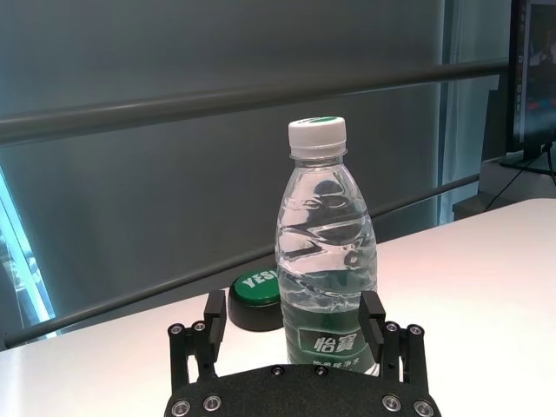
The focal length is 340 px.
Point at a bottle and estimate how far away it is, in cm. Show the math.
Position in the image: (325, 234)
Edges: (275, 244), (375, 244)
Size in pixels = 375 - 275 = 100 px
True size ≈ 6.2 cm
Distance from the camera = focal length × true size / size in pixels = 340 × 6.2 / 100 = 21.1 cm
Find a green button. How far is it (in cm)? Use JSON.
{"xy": [255, 287], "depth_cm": 38.2}
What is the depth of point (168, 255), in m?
0.925
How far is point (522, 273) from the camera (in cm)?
41.6
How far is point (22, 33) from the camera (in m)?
0.658
